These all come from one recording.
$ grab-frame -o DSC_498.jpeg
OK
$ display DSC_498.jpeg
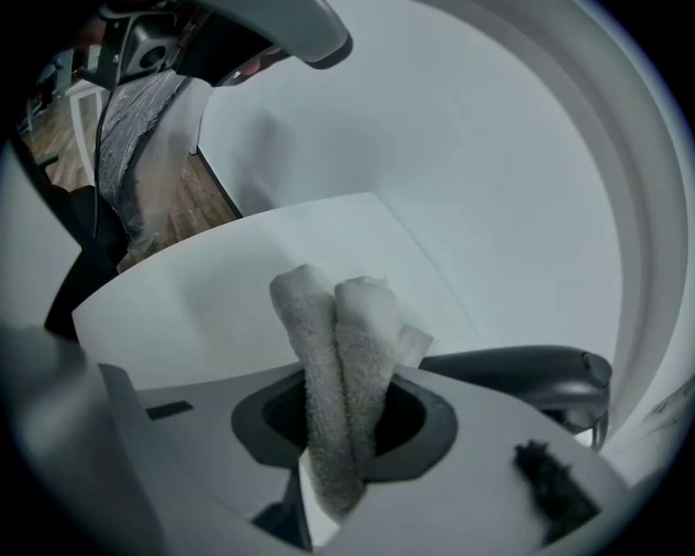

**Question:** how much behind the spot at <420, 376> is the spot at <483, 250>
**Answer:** about 11.4 inches

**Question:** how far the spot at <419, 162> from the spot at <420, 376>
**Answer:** about 18.4 inches

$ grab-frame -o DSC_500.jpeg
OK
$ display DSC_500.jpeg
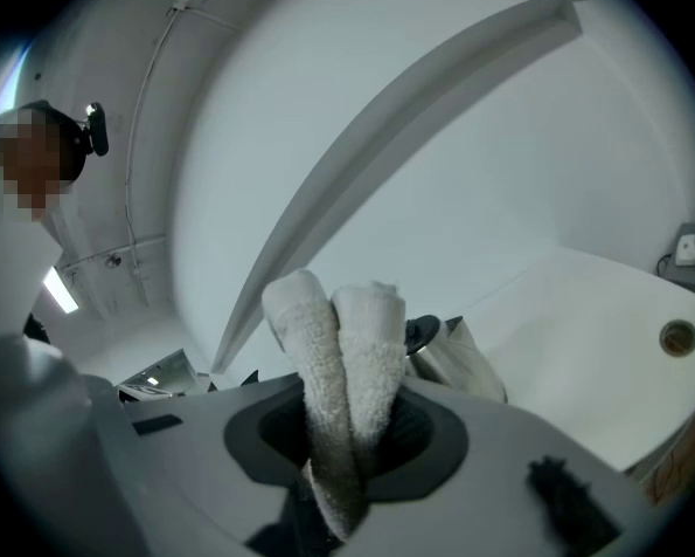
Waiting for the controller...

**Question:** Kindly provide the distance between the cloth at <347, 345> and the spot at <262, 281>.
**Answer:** about 42.4 inches

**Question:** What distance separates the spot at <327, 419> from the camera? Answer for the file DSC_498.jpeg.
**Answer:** about 2.7 inches

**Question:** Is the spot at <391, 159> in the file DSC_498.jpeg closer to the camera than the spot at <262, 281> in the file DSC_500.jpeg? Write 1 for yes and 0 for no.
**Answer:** 1

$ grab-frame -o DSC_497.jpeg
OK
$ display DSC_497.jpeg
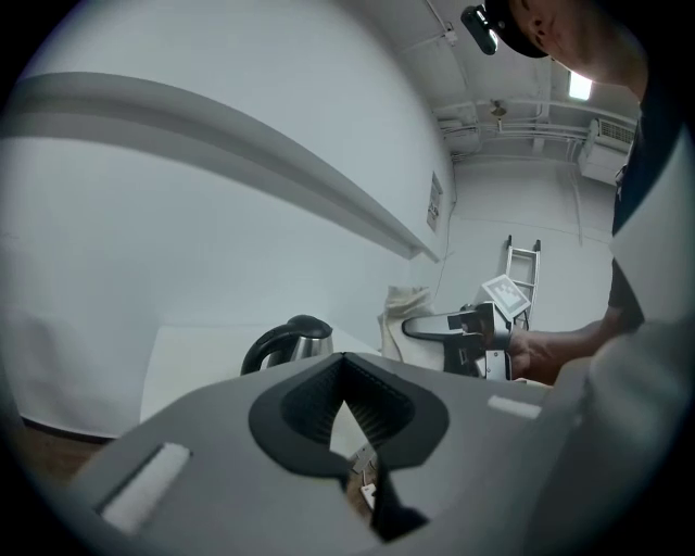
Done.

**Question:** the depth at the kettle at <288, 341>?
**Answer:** about 10.3 inches

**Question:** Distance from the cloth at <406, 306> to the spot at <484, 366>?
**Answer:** about 5.1 inches

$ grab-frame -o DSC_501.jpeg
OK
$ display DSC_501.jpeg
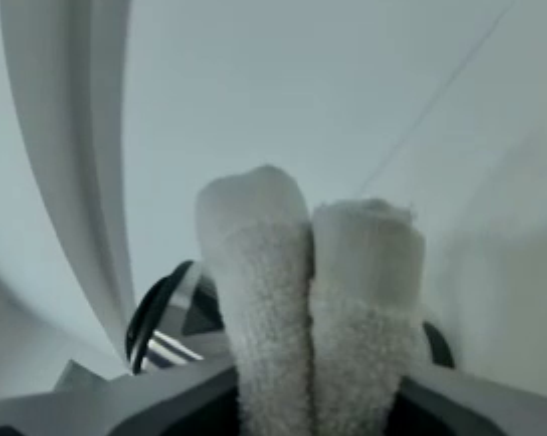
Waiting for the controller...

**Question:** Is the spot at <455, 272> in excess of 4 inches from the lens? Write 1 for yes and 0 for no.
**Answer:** 1

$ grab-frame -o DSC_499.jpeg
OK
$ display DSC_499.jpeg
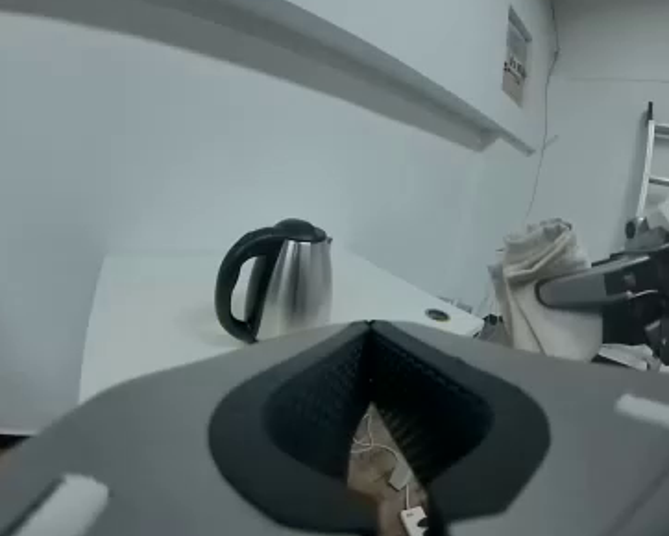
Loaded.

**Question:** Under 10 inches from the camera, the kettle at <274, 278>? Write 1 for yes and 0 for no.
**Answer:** 0

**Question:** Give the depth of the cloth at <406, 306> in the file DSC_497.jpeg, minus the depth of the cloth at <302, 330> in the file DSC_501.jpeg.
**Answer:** 5.4 inches

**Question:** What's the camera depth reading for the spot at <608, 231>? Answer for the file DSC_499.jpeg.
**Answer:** about 53.4 inches

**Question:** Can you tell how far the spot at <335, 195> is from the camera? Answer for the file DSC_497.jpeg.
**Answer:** about 30.6 inches

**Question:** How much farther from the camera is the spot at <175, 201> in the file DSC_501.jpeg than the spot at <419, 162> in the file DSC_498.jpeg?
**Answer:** 18.2 inches

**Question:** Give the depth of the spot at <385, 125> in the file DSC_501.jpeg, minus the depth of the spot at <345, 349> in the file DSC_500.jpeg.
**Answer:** 16.2 inches

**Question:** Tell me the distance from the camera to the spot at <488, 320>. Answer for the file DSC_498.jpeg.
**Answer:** about 16.8 inches

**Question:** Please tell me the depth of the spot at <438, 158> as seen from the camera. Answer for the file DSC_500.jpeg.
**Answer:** about 18.6 inches

